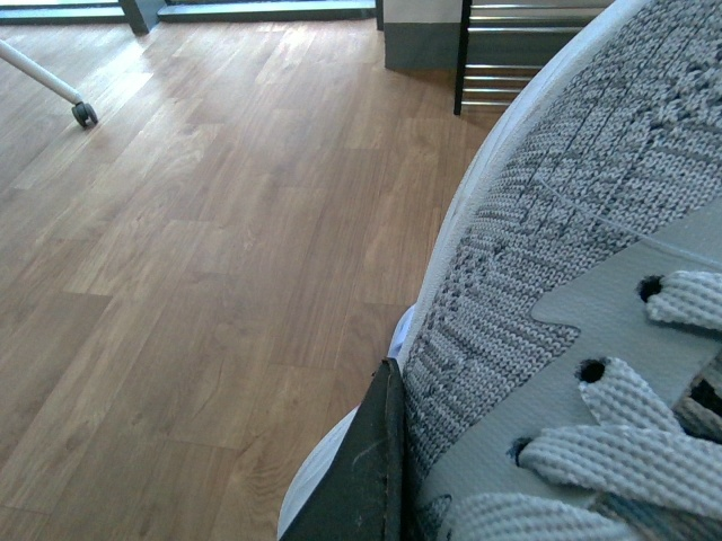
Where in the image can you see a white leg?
(50, 80)

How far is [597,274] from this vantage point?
6.9 centimetres

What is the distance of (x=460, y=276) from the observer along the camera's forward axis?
0.088 meters

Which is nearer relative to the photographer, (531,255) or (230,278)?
(531,255)

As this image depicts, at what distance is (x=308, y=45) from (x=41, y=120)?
2.392 feet

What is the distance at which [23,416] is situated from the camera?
2.005 feet

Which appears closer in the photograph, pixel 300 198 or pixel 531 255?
pixel 531 255

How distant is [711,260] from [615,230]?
1.3 cm

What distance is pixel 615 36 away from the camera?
92 millimetres

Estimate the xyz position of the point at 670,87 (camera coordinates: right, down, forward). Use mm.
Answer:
(53, -33, 77)

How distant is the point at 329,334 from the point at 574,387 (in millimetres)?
585

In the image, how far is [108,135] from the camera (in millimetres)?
1069

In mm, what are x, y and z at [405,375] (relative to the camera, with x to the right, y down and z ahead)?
(9, 20, 89)

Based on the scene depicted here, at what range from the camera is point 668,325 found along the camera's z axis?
61 mm

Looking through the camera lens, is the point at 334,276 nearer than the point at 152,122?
Yes

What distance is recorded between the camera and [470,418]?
71mm

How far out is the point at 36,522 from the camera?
20.39 inches

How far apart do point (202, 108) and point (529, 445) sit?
1195 mm
